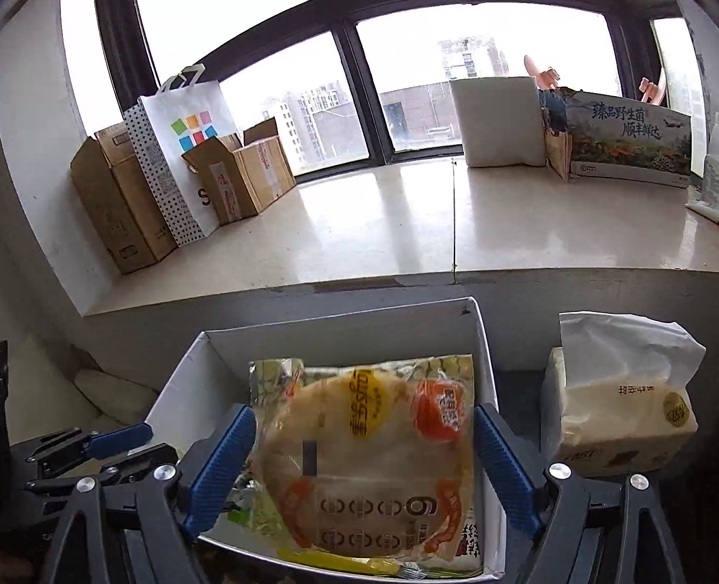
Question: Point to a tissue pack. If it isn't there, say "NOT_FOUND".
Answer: (x=617, y=410)

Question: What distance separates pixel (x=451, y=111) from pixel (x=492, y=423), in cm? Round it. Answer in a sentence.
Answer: I get 78 centimetres.

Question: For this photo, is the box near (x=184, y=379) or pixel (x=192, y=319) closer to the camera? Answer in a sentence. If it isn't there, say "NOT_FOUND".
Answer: That's the box near (x=184, y=379).

